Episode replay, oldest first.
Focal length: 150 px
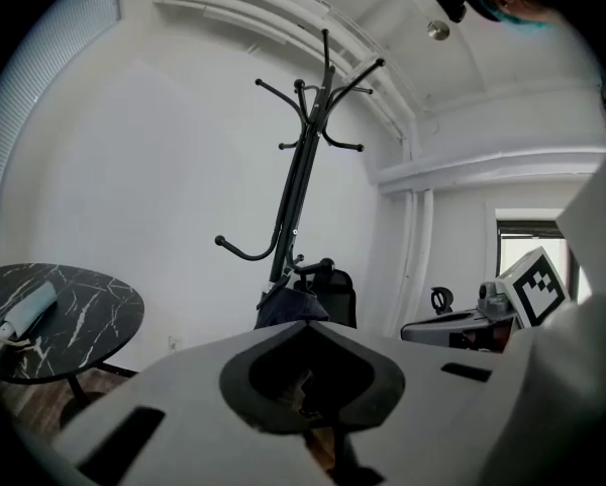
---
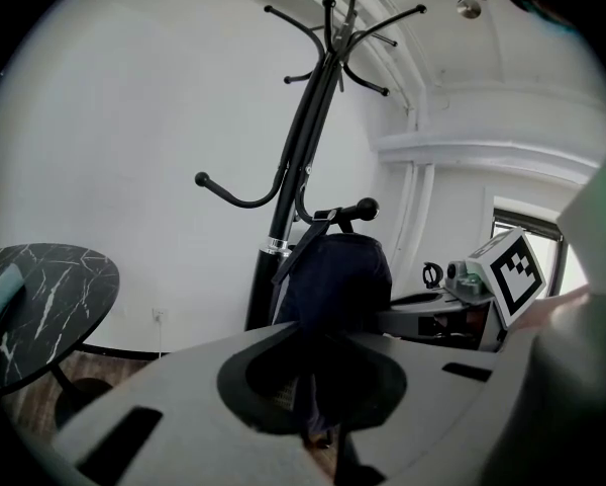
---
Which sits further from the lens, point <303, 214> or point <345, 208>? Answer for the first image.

point <345, 208>

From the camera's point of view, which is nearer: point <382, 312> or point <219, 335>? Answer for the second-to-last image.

point <219, 335>

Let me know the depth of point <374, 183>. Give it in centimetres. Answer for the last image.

roughly 146.6 centimetres

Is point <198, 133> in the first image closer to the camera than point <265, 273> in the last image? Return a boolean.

false

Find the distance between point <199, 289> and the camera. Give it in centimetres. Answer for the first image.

roughly 72.7 centimetres

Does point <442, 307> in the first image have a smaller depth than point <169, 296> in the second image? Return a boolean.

false

